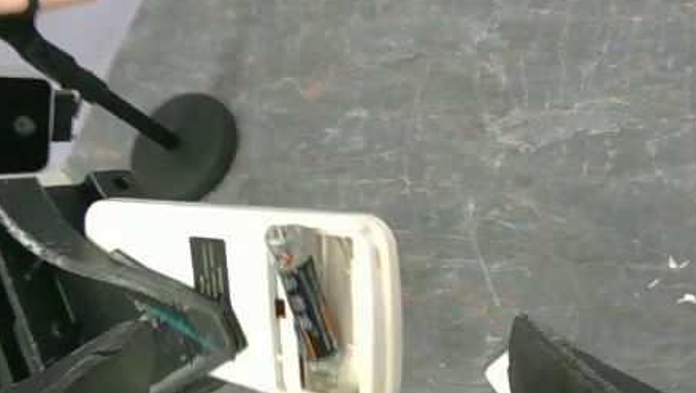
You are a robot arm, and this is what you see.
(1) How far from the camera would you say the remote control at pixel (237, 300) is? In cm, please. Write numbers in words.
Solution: Twenty centimetres.
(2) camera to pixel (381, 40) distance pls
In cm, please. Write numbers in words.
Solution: Sixty-one centimetres.
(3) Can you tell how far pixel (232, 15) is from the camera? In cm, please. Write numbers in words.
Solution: Seventy centimetres.
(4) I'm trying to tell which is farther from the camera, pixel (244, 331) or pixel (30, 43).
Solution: Pixel (30, 43).
